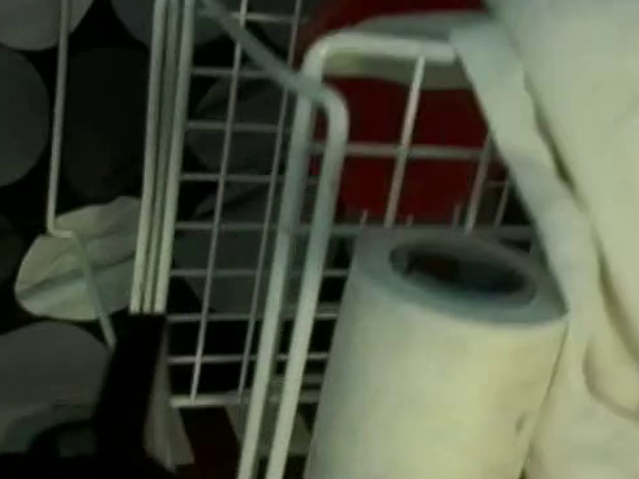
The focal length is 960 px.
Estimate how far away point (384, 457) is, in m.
0.262
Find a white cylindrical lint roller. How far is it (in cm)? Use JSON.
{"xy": [454, 317], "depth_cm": 24.1}
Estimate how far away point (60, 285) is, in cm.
63.6
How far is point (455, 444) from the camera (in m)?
0.255
